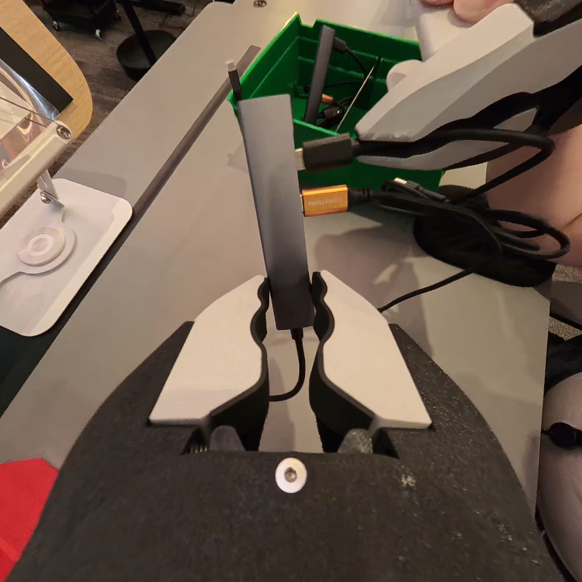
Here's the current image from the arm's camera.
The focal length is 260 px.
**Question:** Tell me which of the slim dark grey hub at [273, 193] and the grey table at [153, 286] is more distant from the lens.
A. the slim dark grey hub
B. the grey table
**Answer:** B. the grey table

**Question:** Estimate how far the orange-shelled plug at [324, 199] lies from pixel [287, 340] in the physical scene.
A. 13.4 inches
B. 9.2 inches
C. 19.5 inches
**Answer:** B. 9.2 inches

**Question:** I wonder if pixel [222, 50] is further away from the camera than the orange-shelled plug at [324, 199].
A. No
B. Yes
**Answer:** B. Yes

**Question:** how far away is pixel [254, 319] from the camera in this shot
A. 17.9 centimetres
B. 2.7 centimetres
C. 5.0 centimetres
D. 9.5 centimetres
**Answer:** D. 9.5 centimetres

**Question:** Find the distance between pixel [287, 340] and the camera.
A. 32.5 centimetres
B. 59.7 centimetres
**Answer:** A. 32.5 centimetres

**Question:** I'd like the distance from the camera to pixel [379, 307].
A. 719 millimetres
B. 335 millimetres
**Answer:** B. 335 millimetres

